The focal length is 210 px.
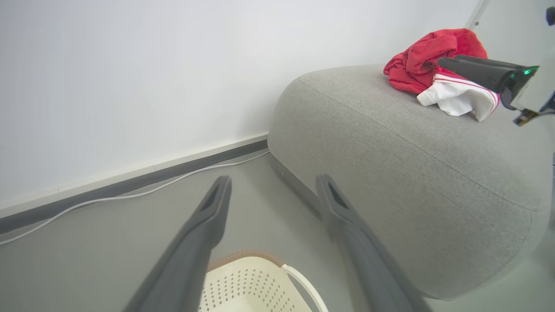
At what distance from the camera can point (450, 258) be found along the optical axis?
1.037ft

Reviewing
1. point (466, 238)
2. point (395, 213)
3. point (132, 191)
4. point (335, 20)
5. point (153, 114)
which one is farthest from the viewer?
point (335, 20)

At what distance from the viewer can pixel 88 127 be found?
426 millimetres

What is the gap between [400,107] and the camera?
39.6 cm

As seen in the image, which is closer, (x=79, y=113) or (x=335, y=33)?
(x=79, y=113)

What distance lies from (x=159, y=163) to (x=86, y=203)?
188 mm

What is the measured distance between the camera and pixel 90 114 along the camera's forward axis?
415mm

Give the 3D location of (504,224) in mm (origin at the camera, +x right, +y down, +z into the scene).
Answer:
(305, 99, 271)

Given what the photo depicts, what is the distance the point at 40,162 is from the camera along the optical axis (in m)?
0.407

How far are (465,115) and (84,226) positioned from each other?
836 millimetres

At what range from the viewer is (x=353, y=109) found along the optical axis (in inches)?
16.34

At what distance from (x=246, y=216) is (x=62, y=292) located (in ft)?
1.258

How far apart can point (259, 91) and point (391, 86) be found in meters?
0.356

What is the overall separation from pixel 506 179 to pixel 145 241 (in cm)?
66.4

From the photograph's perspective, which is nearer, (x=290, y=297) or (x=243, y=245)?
(x=290, y=297)

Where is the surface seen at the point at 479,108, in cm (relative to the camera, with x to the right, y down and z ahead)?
(36.4, -7.7, 37.2)

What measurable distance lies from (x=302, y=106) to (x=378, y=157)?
0.201m

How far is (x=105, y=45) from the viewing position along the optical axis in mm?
362

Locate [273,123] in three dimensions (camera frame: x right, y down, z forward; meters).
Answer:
(-0.010, -0.074, 0.592)

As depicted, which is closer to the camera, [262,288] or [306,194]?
[262,288]

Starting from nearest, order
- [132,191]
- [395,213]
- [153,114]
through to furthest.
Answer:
[395,213] → [153,114] → [132,191]

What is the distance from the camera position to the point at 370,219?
1.353 feet

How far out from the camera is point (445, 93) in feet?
1.245
